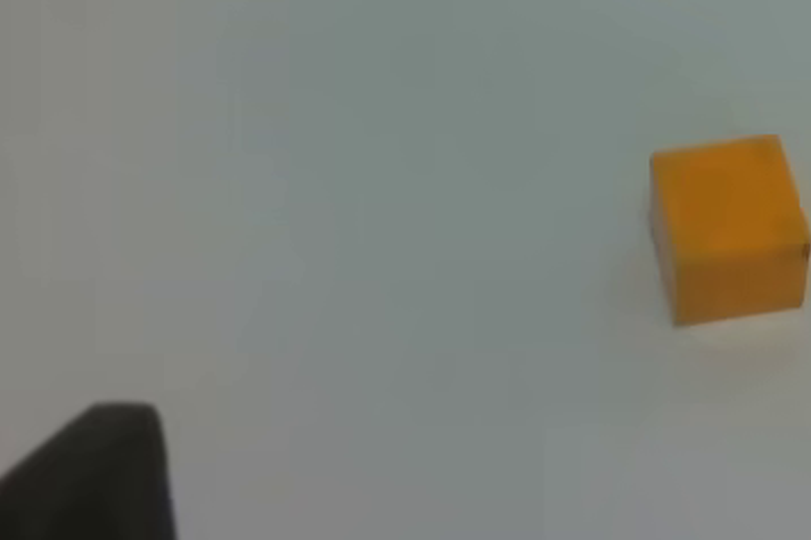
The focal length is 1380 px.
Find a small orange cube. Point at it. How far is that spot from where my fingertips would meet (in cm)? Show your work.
Where the fingertips would meet: at (631, 443), depth ≈ 12.4 cm
Small orange cube: at (730, 228), depth ≈ 40.7 cm
Forward = object depth − fingertip depth = 40.7 − 12.4 = 28.3 cm
Right of the fingertips ≈ 3.7 cm
Down from the fingertips ≈ 0.6 cm
Distance = √(forward² + right² + down²) = √(28.3² + 3.7² + 0.6²) = 28.5 cm
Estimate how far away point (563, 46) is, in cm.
51.3
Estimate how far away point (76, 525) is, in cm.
10.0
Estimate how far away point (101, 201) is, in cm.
47.4
